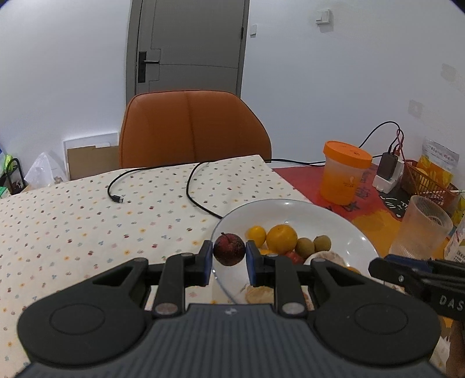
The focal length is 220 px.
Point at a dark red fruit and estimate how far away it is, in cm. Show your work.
Location: (230, 247)
Endpoints: (219, 262), (238, 236)
Span in the image = √((238 - 219)² + (262 - 236)²) = 32 px
Actual span ≈ 2.2 cm
Depth = focal length × actual span / span in the image = 220 × 2.2 / 32 = 15.1 cm
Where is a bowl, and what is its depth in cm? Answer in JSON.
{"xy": [310, 221], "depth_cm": 29.3}
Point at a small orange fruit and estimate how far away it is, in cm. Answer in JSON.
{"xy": [281, 238], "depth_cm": 24.1}
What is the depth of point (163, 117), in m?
0.527
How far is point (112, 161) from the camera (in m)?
1.386
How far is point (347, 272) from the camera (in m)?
0.079
